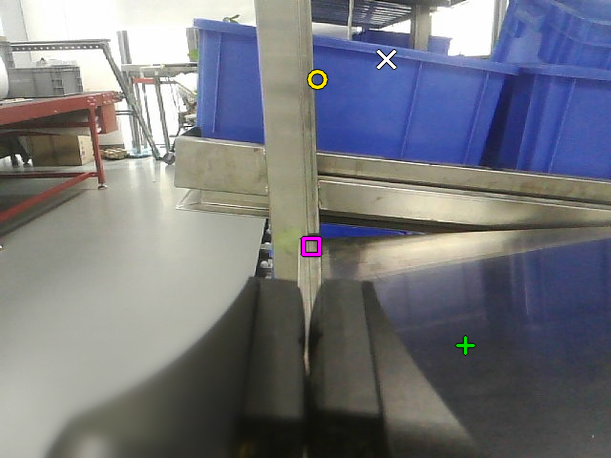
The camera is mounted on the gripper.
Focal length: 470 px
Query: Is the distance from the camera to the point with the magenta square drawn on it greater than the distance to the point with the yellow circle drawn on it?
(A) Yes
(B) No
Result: B
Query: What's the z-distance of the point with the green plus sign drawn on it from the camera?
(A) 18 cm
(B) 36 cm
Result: B
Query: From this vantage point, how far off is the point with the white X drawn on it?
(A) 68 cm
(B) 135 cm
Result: A
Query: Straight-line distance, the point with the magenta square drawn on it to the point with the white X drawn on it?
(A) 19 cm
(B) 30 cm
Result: B
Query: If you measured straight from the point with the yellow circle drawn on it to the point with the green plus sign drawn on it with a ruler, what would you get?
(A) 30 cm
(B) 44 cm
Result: B
